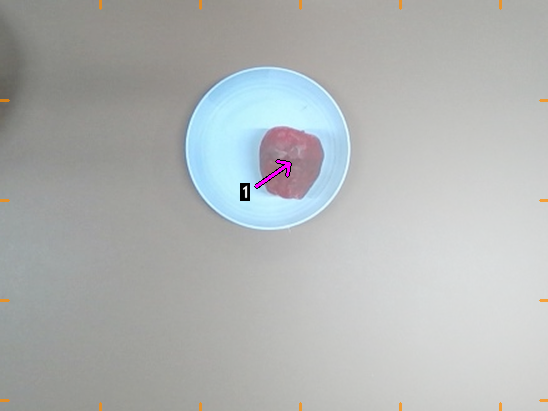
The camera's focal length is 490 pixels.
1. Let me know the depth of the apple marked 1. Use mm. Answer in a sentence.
The apple marked 1 is at a depth of 528 millimetres.
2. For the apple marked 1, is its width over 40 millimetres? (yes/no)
Yes
